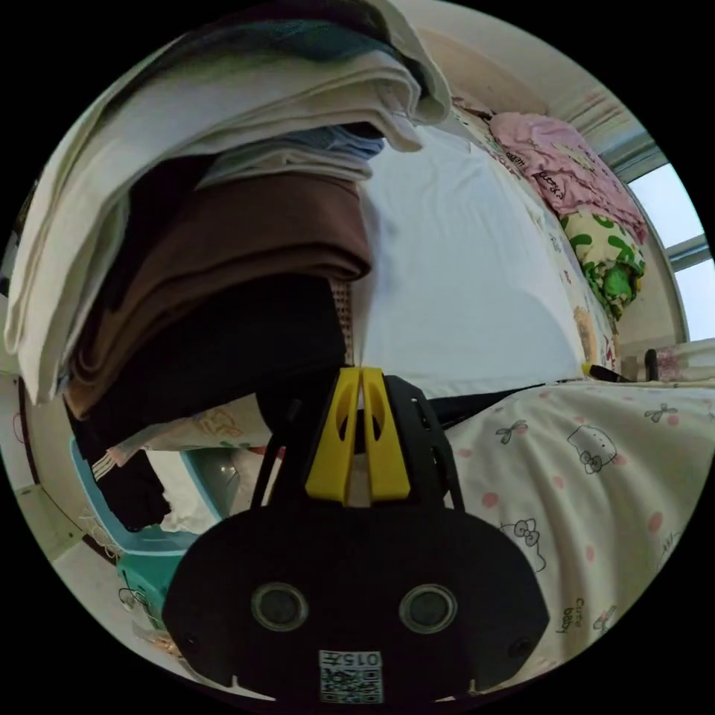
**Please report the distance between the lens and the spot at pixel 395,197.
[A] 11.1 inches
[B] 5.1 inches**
[A] 11.1 inches

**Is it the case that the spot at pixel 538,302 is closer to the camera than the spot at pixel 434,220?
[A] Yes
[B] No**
[B] No

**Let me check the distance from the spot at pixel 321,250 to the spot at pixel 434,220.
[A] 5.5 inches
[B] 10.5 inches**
[B] 10.5 inches

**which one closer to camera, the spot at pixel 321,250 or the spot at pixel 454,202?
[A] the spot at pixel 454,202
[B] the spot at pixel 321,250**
[B] the spot at pixel 321,250

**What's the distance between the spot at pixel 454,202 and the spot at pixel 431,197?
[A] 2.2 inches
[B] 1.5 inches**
[A] 2.2 inches

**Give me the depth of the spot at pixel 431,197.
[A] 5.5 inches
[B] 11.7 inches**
[B] 11.7 inches

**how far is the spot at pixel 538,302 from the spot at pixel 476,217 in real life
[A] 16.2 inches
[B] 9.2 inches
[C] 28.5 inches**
[B] 9.2 inches

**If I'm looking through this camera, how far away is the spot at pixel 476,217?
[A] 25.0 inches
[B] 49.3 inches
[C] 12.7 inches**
[C] 12.7 inches

